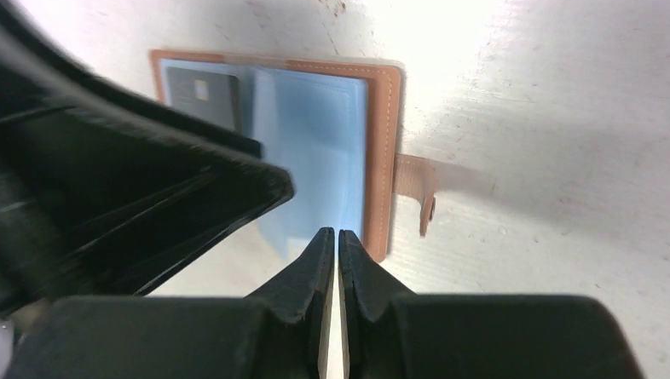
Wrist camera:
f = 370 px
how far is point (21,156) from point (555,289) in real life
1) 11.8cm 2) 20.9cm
2
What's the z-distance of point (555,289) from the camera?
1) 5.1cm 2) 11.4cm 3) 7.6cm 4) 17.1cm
4
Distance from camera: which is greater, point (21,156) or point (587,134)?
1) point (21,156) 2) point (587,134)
2
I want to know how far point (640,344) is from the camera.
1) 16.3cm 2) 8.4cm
1
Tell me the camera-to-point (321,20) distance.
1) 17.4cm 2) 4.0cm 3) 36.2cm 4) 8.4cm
1
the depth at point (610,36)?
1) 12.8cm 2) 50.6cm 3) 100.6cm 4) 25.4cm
1
